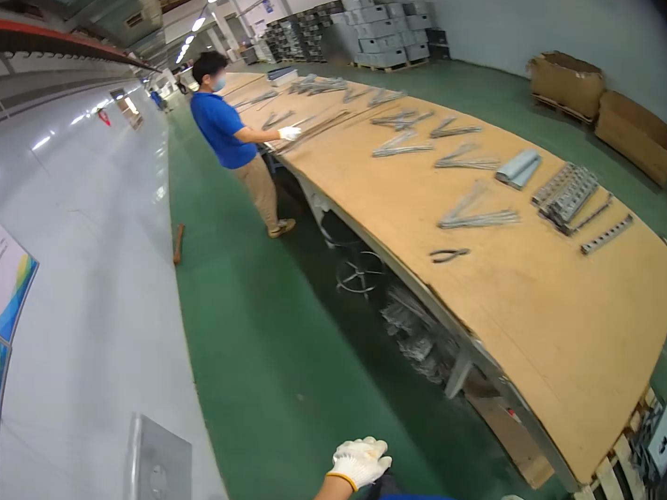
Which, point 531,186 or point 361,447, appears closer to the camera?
point 361,447

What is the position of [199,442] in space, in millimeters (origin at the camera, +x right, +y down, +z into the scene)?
(-673, 1011, 1147)

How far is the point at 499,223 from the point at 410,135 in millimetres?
723

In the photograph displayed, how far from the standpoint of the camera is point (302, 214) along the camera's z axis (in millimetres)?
2382

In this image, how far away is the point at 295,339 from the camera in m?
1.627

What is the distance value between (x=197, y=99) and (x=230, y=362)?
1636 mm

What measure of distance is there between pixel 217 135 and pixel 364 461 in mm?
1692

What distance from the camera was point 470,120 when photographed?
1348 mm

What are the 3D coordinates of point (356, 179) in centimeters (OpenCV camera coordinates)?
(11.2, -32.9, 132.5)

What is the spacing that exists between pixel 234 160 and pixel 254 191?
0.318 m

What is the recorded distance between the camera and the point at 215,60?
4.155ft

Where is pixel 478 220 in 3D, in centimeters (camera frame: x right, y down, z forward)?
(54.5, -11.6, 98.2)

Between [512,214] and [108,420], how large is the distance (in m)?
1.741

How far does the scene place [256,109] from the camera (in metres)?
2.373

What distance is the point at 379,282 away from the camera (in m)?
1.656

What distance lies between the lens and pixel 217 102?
1.447m

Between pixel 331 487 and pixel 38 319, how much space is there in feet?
3.822

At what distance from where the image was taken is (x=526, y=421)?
1.842 feet

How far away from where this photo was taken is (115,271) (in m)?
1.294
